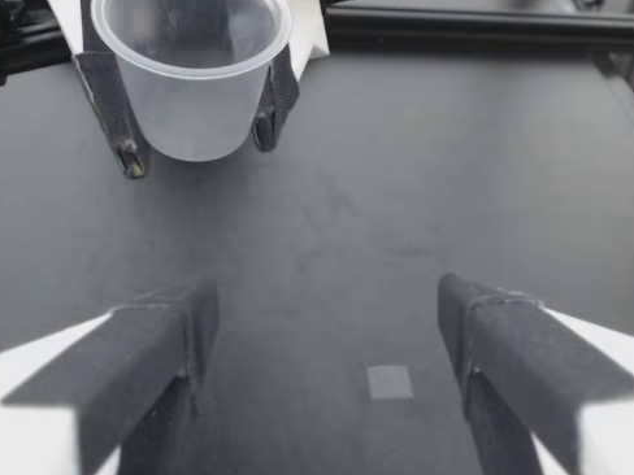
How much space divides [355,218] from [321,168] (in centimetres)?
4.7

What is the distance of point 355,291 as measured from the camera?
1.327 ft

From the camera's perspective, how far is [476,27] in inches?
23.55

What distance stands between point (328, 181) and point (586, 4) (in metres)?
0.356

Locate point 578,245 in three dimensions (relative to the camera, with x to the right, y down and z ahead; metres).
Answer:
(0.140, 0.004, 0.439)

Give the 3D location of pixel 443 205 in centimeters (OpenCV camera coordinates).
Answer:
(7.0, -1.8, 45.8)

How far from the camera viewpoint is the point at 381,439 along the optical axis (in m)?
0.341

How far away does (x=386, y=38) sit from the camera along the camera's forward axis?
59.5 cm

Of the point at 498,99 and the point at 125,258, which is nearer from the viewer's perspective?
the point at 125,258

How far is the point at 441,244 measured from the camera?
433 mm

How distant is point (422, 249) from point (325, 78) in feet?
0.559

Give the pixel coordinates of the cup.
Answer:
(191, 49)

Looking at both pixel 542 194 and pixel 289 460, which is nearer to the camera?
pixel 289 460

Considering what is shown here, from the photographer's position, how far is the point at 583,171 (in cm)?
49.0

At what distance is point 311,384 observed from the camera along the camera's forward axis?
36.0cm

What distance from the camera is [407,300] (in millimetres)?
402

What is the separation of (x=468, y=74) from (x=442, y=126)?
0.228ft
